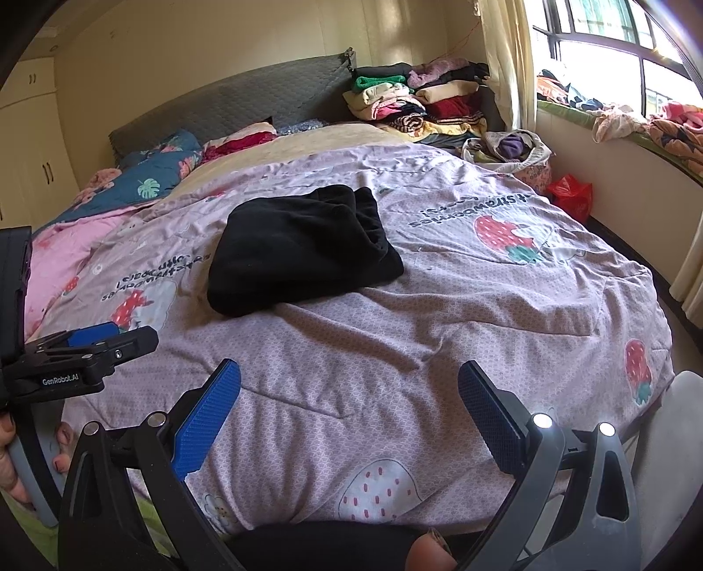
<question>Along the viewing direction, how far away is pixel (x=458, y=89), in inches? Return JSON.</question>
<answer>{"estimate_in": 52.3}</answer>
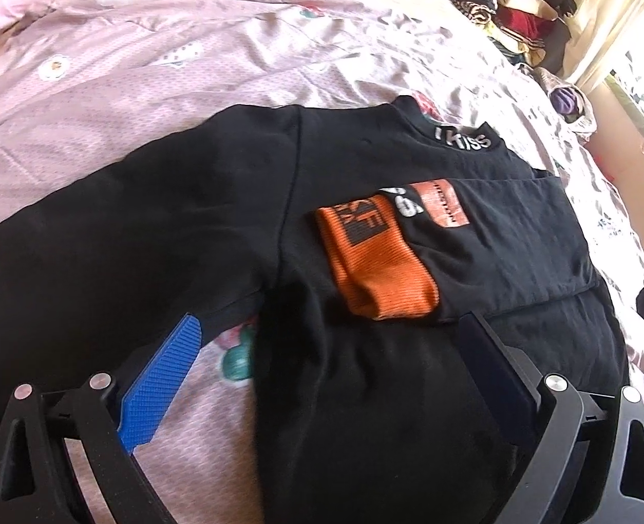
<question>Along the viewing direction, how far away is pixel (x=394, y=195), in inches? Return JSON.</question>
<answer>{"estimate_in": 8.5}</answer>
